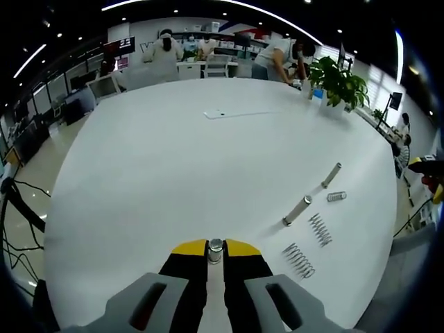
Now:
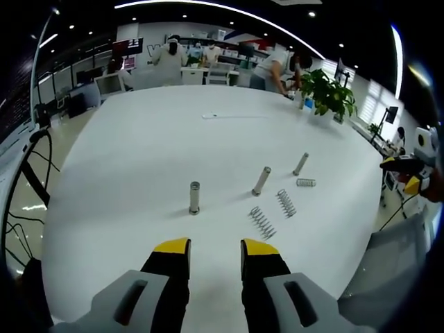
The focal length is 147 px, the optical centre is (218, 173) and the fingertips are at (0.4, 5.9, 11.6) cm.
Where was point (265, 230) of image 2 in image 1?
[301, 268]
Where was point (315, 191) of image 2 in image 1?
[345, 205]
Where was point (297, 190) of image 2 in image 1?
[329, 207]
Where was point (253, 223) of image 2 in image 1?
[288, 261]
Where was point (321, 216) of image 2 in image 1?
[353, 236]
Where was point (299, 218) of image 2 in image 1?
[334, 244]
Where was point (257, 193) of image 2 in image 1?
[288, 223]
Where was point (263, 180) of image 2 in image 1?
[298, 210]
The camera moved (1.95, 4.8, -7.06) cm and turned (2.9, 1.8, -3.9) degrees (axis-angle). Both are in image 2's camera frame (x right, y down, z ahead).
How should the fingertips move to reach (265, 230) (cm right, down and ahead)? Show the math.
Same point in image 1: (301, 268)
Lens distortion: too large to triangulate
Depth ≈ 20.1 cm
Right of the camera ≈ 7.1 cm
Down from the camera ≈ 8.6 cm
Offset = (right, down, depth) - fingertips = (7.1, 8.6, 20.1) - (0.4, 5.9, 11.6) = (6.7, 2.7, 8.5) cm
Would the fingertips close on that exact spot? no
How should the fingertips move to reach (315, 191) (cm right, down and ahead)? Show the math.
Same point in image 1: (345, 205)
Lens distortion: too large to triangulate
Depth ≈ 27.6 cm
Right of the camera ≈ 21.8 cm
Down from the camera ≈ 4.2 cm
Offset = (right, down, depth) - fingertips = (21.8, 4.2, 27.6) - (0.4, 5.9, 11.6) = (21.4, -1.7, 16.0) cm
Would the fingertips close on that exact spot? no
